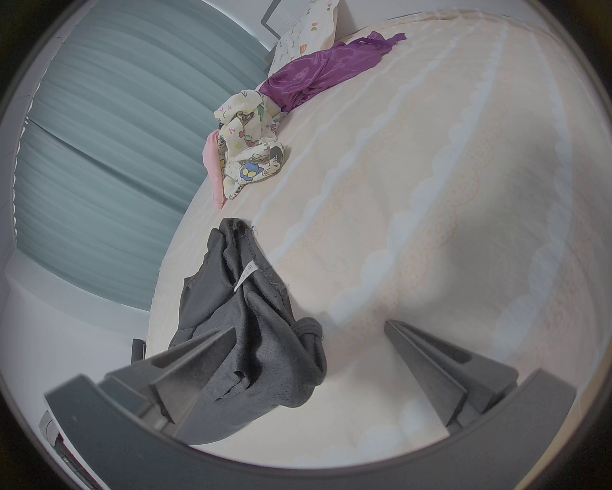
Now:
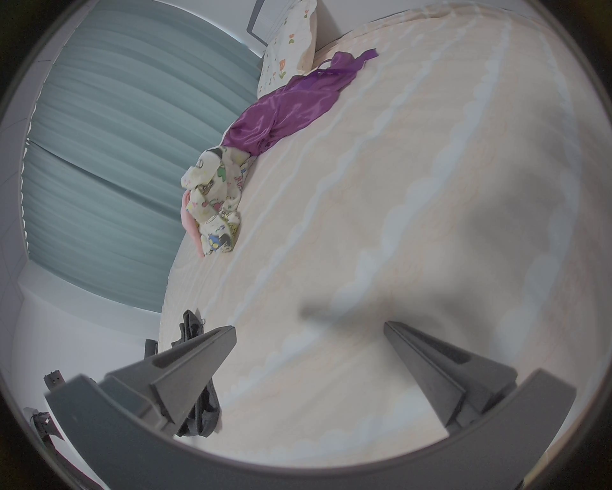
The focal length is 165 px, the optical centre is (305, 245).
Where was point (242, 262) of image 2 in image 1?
[305, 165]
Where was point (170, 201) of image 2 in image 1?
[167, 189]
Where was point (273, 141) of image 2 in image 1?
[311, 94]
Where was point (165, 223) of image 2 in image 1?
[161, 213]
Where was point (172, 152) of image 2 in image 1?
[173, 137]
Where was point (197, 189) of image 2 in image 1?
[236, 117]
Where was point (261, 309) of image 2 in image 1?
[363, 176]
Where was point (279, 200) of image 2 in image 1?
[346, 111]
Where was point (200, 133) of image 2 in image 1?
[203, 120]
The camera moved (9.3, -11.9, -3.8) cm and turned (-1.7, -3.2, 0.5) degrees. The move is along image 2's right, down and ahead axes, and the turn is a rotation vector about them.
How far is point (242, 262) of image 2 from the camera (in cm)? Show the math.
Match in image 1: (305, 165)
Lens distortion: small
Without the rotation = (305, 165) rotated by (1.7, 3.2, -0.5) degrees = (314, 159)
Disparity in y = 159 - 262 = -103 px
Pixels from centre = 159 - 245 = -86 px
Depth = (focal length × move down - pixels from centre × move ahead) / disparity = (165 × (-11.9) - (-86) × (-3.8)) / (-103) = (-1963.5 - 326.8) / (-103) = -2290.3 / (-103) = 22.2 cm
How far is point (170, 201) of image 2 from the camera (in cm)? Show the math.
Match in image 1: (167, 189)
Lens distortion: too large to triangulate
Estimated depth ≈ 126.2 cm
